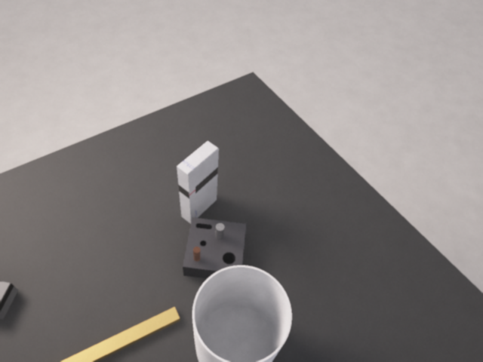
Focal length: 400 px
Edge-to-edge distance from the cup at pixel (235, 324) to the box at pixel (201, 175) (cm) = 10.9
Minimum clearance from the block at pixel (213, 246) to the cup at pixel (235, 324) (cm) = 2.6
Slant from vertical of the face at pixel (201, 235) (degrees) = 90
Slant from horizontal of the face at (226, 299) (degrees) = 89
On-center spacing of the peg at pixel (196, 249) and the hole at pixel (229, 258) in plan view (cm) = 3.5
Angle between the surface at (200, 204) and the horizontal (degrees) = 90
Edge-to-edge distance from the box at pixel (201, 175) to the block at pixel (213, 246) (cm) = 0.5
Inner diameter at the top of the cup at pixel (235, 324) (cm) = 7.9
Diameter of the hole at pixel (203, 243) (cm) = 0.8
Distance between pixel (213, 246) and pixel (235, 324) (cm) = 8.5
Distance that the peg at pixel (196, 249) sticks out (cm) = 2.1
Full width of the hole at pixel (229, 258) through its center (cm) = 1.5
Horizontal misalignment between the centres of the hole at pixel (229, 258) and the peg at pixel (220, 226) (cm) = 2.9
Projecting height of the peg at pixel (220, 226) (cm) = 2.2
